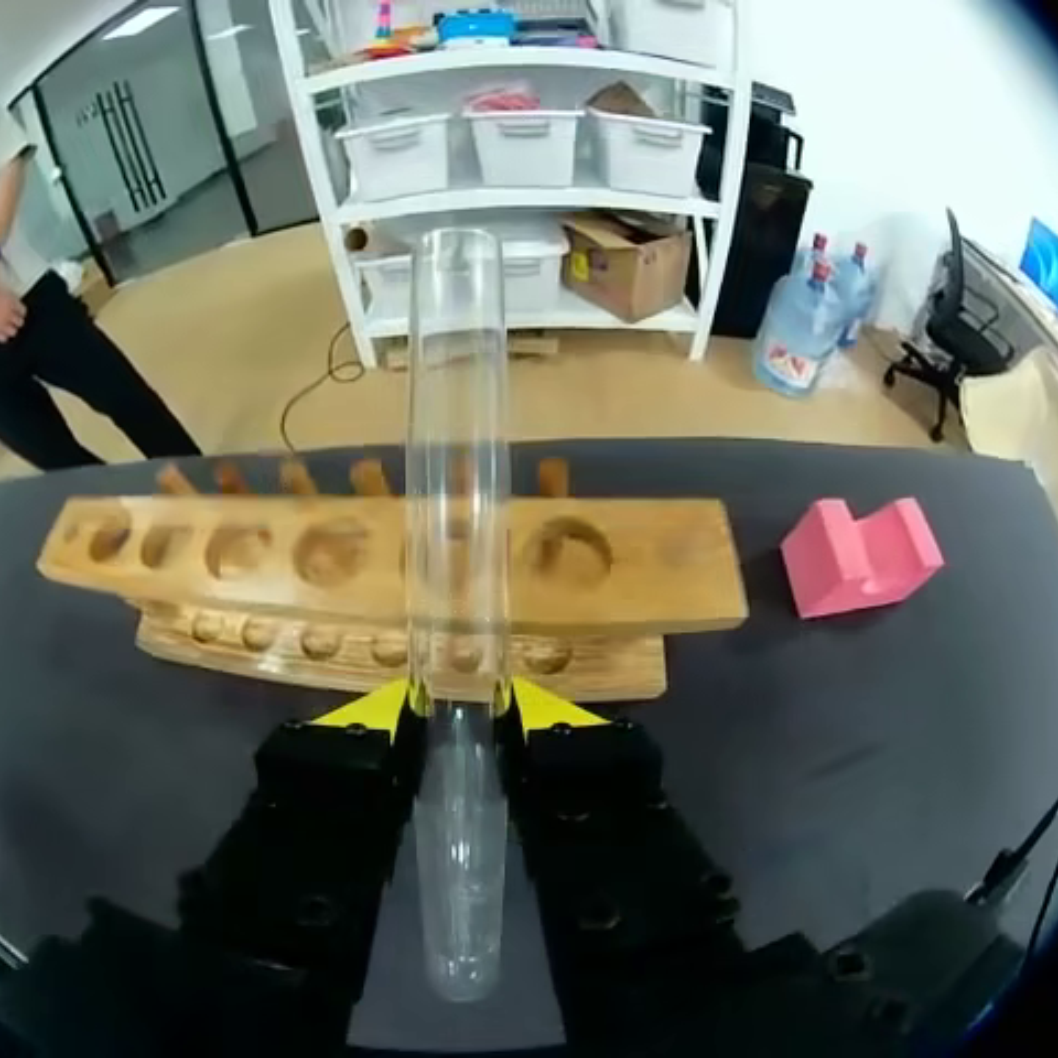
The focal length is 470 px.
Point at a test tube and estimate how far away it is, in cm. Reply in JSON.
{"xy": [457, 452], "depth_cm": 9.6}
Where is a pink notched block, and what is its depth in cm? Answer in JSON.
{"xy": [849, 563], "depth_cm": 14.8}
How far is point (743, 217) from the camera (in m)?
1.094
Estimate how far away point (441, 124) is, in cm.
86.2
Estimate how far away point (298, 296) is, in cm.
195.6
